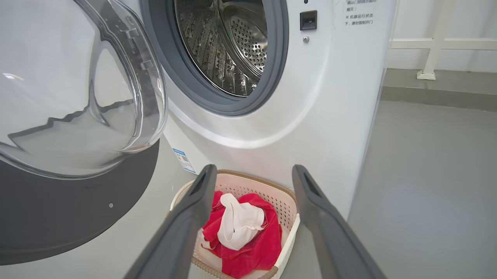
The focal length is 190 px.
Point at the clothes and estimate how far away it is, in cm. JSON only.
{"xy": [240, 228], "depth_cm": 42.9}
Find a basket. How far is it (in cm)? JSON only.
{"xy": [279, 201], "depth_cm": 49.7}
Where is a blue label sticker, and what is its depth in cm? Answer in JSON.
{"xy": [182, 159], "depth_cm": 72.9}
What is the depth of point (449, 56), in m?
0.903
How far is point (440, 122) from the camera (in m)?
0.757
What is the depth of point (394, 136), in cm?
74.5
